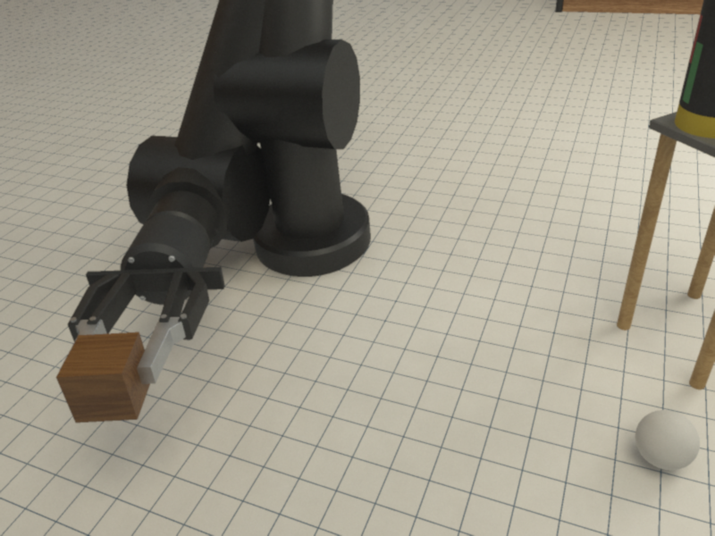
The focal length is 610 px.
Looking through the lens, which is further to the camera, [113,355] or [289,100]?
[289,100]

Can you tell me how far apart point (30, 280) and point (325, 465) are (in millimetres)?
456

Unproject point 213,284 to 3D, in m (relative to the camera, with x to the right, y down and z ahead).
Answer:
(-0.122, 0.014, 0.516)

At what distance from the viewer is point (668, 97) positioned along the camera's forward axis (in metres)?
0.985

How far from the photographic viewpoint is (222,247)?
746 mm

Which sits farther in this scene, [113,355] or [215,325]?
[215,325]

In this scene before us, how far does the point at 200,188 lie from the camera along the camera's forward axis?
591 millimetres

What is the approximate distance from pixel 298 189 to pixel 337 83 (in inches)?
4.68

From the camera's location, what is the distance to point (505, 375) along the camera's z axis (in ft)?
1.782

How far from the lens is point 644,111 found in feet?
3.124

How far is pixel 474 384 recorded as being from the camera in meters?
0.538

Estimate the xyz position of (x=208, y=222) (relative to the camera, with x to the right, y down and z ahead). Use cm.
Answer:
(-14.1, -4.3, 57.7)

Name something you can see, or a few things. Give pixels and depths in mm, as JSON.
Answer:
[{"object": "block", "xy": [104, 378], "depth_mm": 393}, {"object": "ball", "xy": [667, 439], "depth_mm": 433}]

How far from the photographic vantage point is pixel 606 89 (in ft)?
3.383

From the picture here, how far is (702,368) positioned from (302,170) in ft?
1.335

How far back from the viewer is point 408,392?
0.537m

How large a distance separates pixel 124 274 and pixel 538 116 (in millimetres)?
710

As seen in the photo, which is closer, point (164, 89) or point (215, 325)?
point (215, 325)
